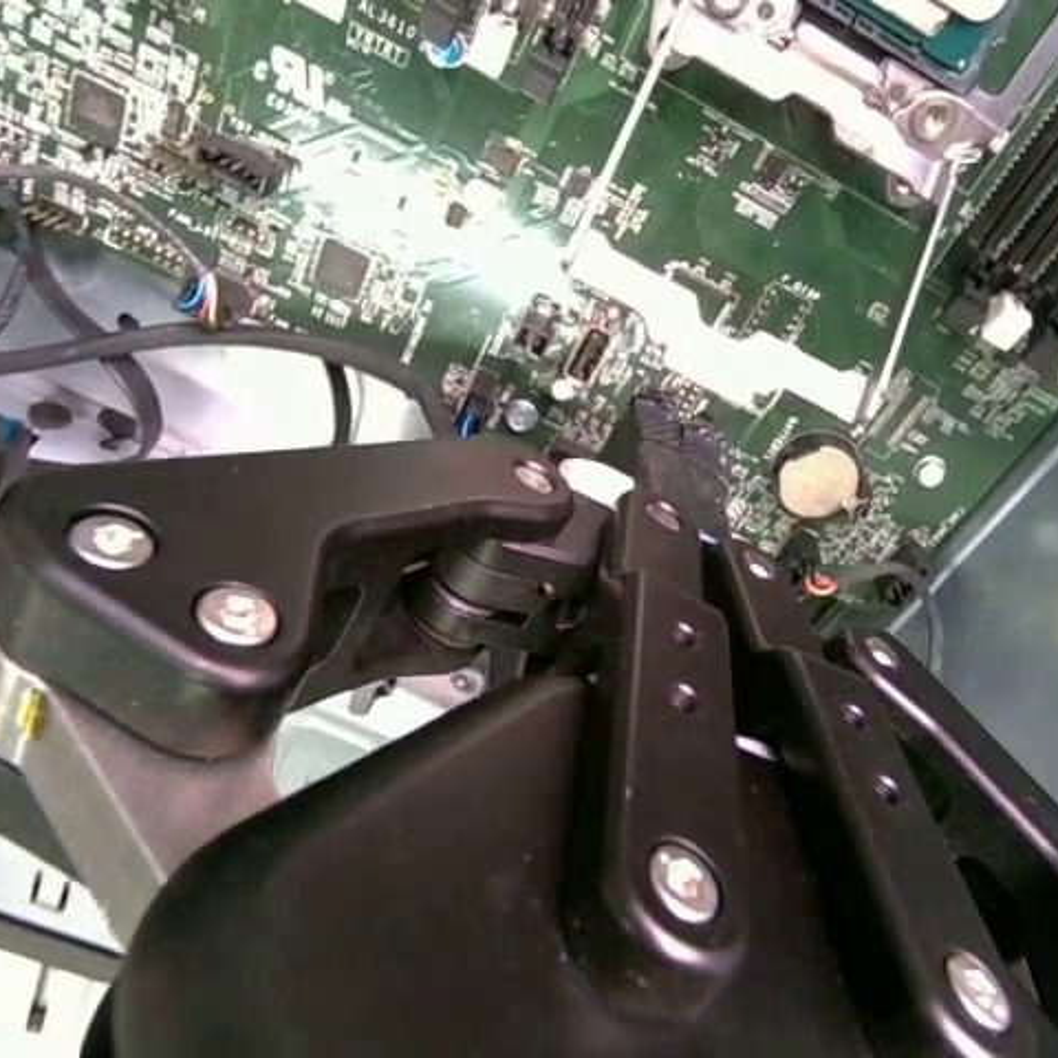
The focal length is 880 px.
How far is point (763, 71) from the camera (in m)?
0.167
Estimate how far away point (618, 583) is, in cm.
10.2
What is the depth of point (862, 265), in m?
0.189
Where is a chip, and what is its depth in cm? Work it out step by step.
Position in the image: (98, 109)
Endpoints: (89, 142), (103, 84)
Span in the image = √((103 − 89)² + (142 − 84)²) = 60 px
Physical span ≈ 1.3 cm
Depth = focal length × physical span ÷ span in the image = 880 × 1.3 ÷ 60 = 19.1 cm
